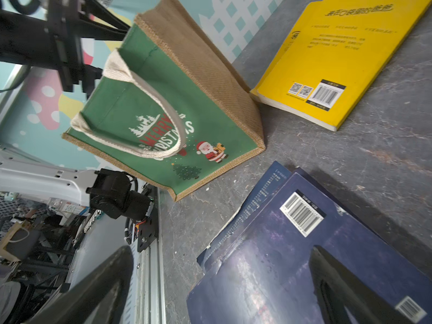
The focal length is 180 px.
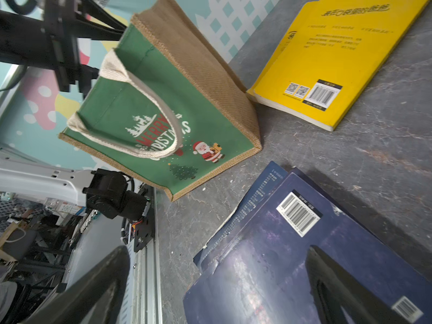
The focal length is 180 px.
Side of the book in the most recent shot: right.
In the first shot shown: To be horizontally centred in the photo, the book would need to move left.
